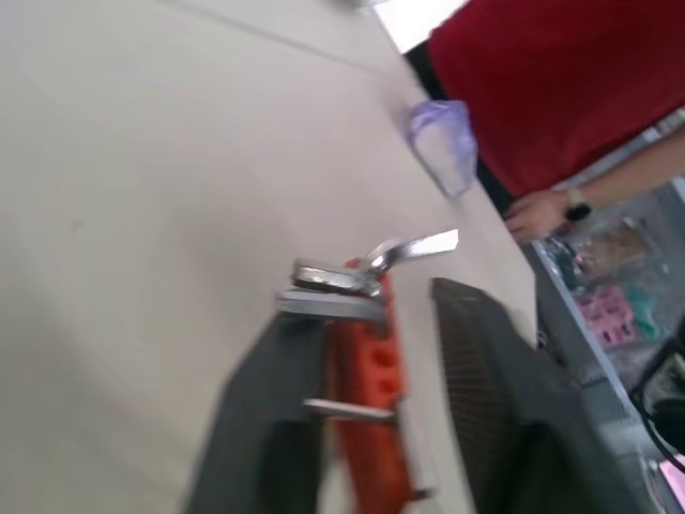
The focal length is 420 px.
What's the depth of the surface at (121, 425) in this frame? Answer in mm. 102mm
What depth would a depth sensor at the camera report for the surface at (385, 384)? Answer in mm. 79mm
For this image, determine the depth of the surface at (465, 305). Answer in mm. 80mm
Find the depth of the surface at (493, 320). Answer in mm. 76mm
